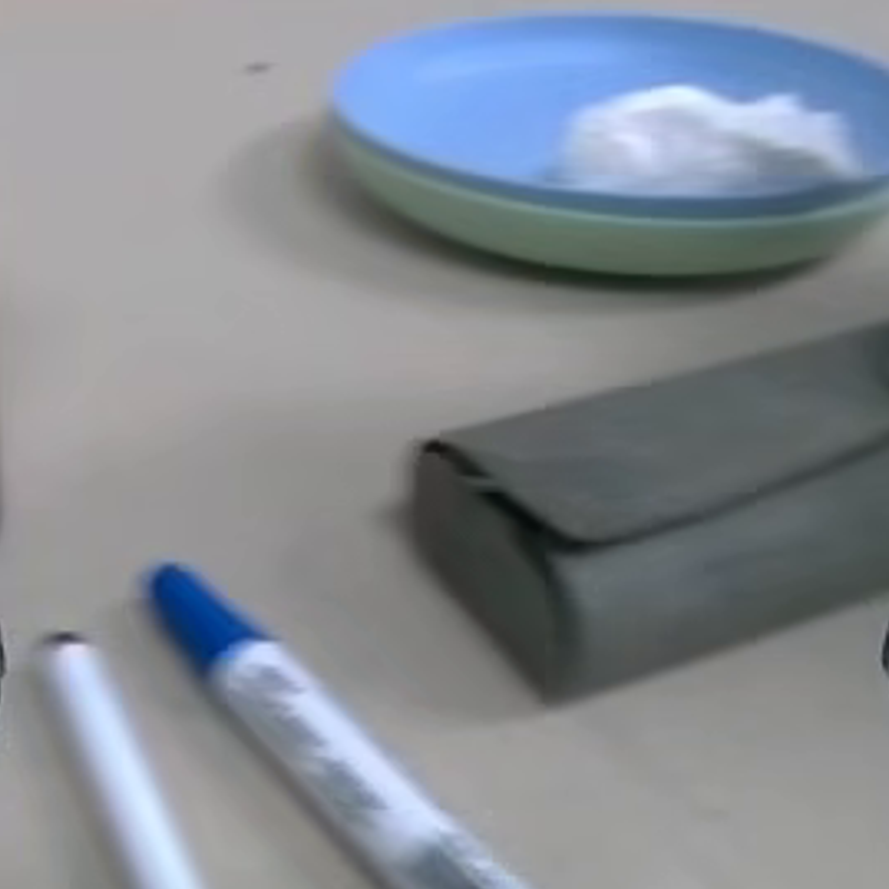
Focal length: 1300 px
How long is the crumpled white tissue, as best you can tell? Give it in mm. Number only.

78

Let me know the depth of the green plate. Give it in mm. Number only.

352

